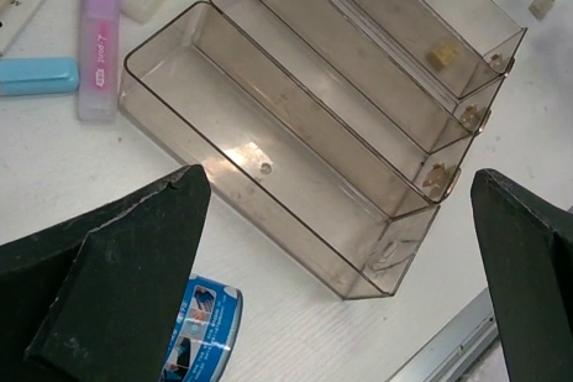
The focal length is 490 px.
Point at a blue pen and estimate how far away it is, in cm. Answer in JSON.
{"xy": [50, 74], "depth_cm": 31.0}
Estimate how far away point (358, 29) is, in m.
0.47
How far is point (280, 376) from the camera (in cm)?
32.6
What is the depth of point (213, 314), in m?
0.26
